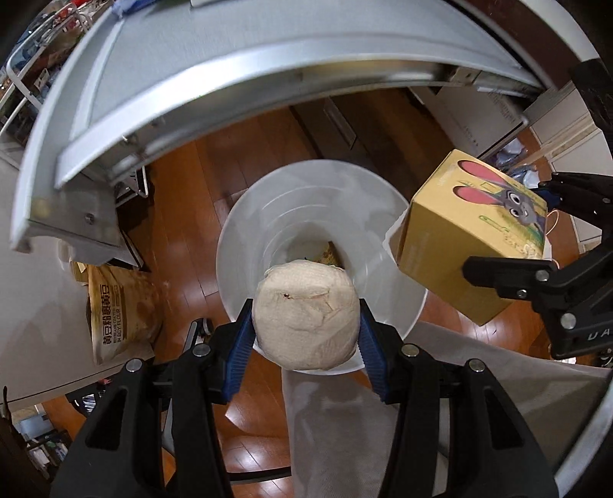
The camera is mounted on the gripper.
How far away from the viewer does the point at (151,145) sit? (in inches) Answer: 2.9
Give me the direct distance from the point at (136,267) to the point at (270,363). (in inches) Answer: 21.3
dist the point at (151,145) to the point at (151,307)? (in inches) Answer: 28.8
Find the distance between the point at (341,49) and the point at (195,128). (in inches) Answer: 2.5
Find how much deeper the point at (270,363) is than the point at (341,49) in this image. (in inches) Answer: 25.3
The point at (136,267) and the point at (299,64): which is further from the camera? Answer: point at (136,267)
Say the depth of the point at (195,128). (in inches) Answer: 3.0
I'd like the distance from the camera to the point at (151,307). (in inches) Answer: 24.6
